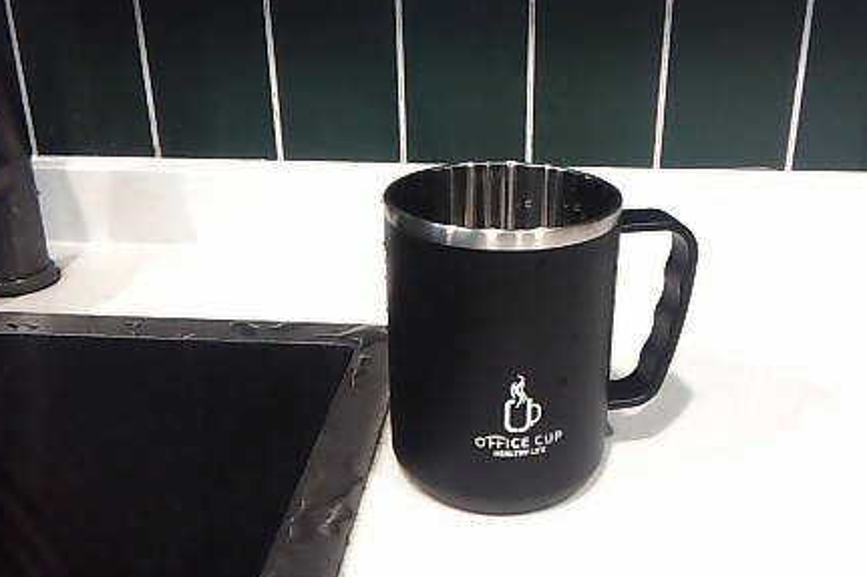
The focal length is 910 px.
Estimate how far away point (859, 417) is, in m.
0.393
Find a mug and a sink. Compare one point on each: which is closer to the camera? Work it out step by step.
Mug: at (505, 342), depth ≈ 29.9 cm
Sink: at (75, 469), depth ≈ 48.5 cm
Compare the depths: 29.9 < 48.5
Closer to the camera: mug
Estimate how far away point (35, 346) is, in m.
0.461
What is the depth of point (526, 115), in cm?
54.6
